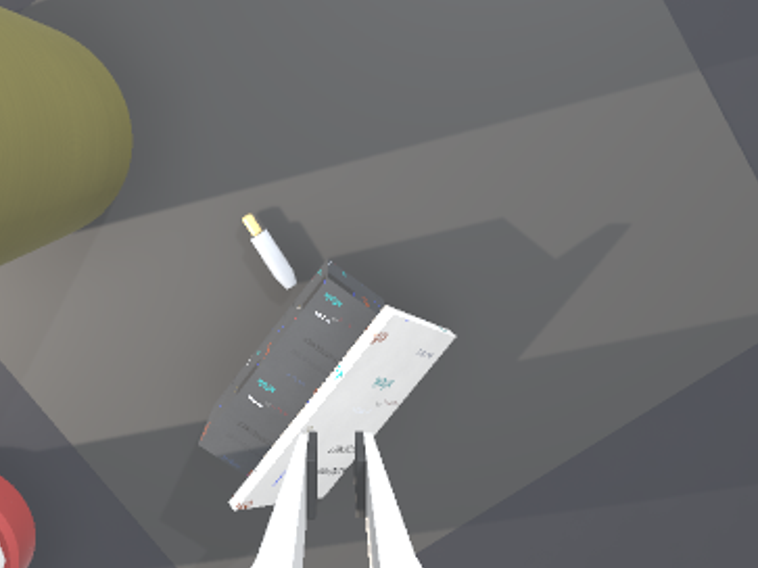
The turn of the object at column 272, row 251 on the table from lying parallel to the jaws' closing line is 58 degrees.
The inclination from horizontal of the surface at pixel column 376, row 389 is 46 degrees.
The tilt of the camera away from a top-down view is 16 degrees.
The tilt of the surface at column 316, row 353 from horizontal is 0 degrees.
